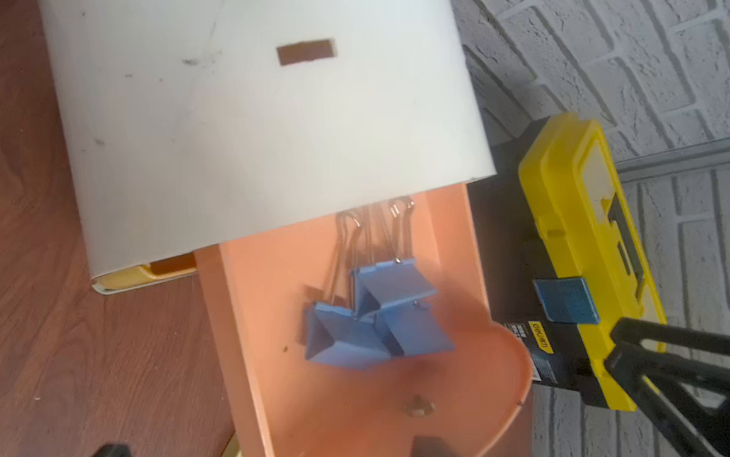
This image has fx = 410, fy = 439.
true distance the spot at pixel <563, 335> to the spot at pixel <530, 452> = 250 millimeters.
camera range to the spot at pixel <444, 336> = 283 millimeters.
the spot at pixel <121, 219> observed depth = 157 millimeters.
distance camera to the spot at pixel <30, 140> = 263 millimeters.
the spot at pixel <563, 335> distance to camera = 634 millimeters.
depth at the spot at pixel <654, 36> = 614 millimeters.
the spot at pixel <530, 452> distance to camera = 767 millimeters.
